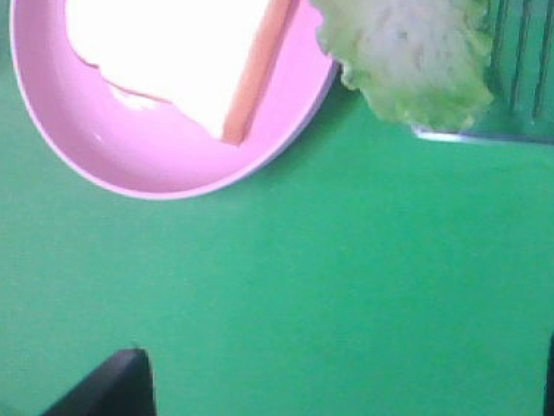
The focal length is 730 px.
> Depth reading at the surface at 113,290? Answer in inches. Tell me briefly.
It's about 17.0 inches away.
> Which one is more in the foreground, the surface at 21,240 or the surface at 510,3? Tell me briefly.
That would be the surface at 510,3.
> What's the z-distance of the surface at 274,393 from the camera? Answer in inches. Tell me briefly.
About 15.0 inches from the camera.
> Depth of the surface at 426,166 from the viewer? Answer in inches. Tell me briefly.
Estimated at 13.6 inches.
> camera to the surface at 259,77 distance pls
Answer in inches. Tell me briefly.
Maybe 15.0 inches.
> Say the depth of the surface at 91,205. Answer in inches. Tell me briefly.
Maybe 17.3 inches.
